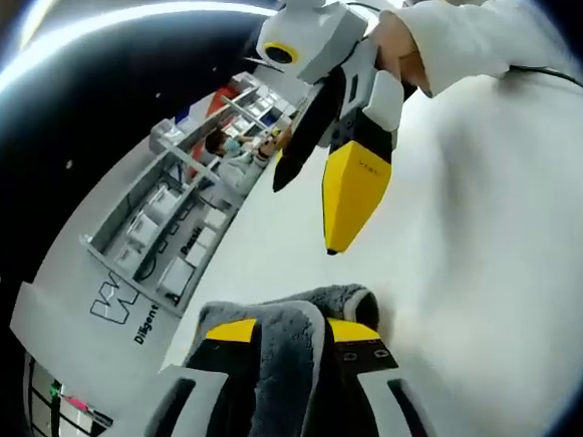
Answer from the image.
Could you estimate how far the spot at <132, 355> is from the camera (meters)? 1.50
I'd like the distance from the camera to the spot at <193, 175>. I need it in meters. 2.88
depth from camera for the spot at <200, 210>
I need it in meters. 2.82
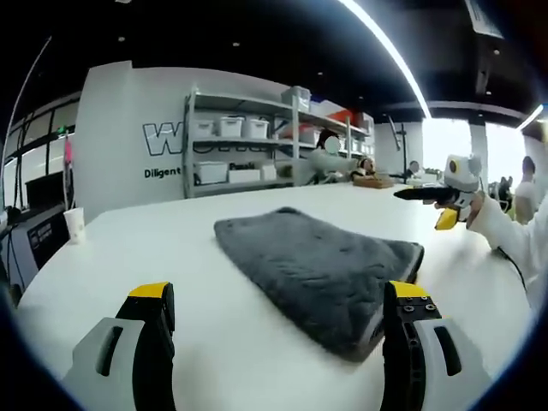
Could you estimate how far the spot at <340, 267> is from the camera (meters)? 0.19
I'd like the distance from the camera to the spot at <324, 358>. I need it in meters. 0.10
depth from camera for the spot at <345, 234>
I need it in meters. 0.29
